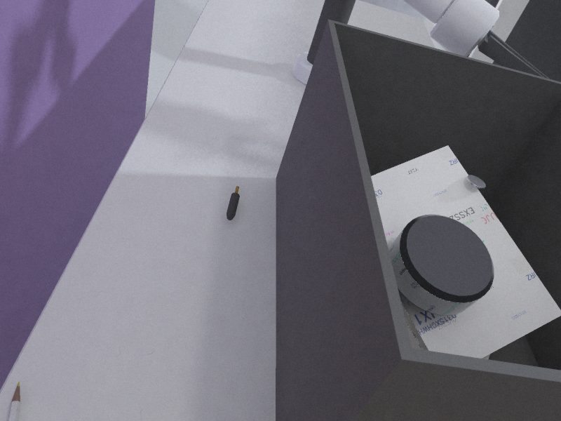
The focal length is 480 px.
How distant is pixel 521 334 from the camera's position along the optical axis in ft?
1.395

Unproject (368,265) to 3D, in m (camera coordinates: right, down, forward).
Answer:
(0.049, 0.031, 0.267)

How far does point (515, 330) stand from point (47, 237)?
0.866 m

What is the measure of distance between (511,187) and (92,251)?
1.684 ft

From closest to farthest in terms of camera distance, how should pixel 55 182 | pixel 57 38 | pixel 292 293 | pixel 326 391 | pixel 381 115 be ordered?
pixel 326 391
pixel 292 293
pixel 381 115
pixel 57 38
pixel 55 182

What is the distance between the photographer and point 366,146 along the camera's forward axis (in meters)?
0.608

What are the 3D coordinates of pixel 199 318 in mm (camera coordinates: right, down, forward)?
(-77, 103, 458)

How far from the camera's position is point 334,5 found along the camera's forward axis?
0.794 m

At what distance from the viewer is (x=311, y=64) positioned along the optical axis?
865 millimetres

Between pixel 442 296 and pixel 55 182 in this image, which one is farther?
pixel 55 182

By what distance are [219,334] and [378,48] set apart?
1.123 ft

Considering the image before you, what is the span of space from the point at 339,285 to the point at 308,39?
2.768ft

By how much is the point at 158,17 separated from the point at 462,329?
2.486 meters

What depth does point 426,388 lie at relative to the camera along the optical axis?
0.227m

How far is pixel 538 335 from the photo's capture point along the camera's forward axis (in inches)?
20.82

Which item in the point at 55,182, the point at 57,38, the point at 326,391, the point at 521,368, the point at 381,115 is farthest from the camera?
the point at 55,182

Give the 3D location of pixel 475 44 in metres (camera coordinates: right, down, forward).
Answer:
(0.260, -0.221, 0.640)

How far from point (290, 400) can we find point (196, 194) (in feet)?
0.956

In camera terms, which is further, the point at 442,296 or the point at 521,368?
the point at 442,296

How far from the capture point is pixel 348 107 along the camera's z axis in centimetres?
37.1

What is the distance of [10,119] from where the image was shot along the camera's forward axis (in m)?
0.690

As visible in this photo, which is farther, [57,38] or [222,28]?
[222,28]

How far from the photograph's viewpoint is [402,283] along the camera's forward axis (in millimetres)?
403
